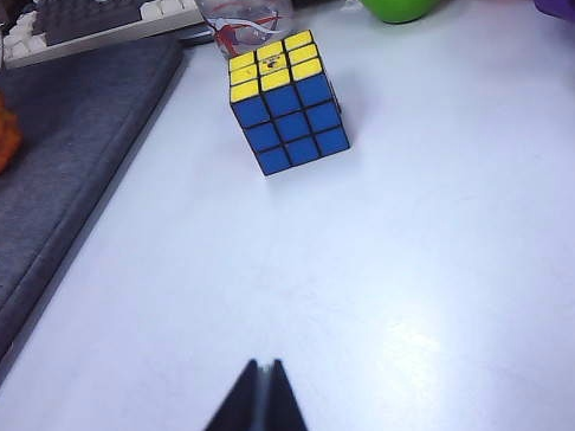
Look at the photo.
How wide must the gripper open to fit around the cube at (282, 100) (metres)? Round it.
0.06 m
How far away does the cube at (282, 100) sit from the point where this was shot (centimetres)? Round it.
31 cm
